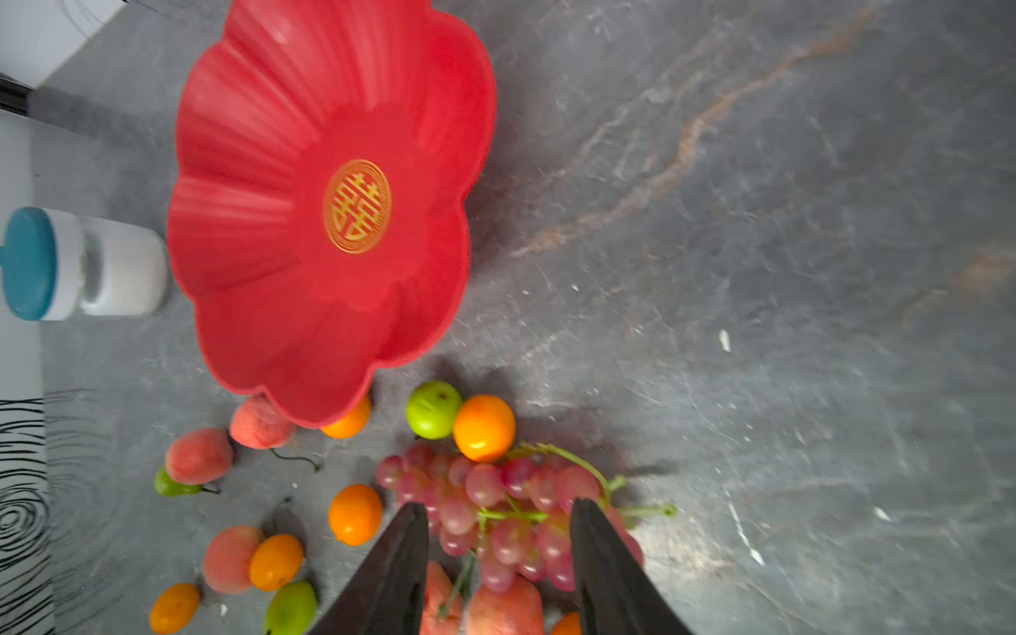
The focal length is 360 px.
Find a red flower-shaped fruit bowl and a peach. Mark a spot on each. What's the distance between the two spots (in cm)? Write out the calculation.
Red flower-shaped fruit bowl: pixel (336, 117), depth ≈ 25.2 cm
Peach: pixel (199, 455), depth ≈ 27.6 cm
Gap in the image plane ≈ 26.1 cm
Depth gap = 27.6 - 25.2 = 2.4 cm
Straight-line distance = sqrt(gap in the image plane^2 + depth gap^2) = sqrt(26.1^2 + 2.4^2) = 26.2 cm
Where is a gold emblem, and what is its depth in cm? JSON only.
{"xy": [357, 194], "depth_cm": 24.5}
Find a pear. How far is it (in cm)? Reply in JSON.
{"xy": [294, 602], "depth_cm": 24.7}
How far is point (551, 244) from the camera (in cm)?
19.3
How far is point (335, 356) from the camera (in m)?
0.225
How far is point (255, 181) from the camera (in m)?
0.265
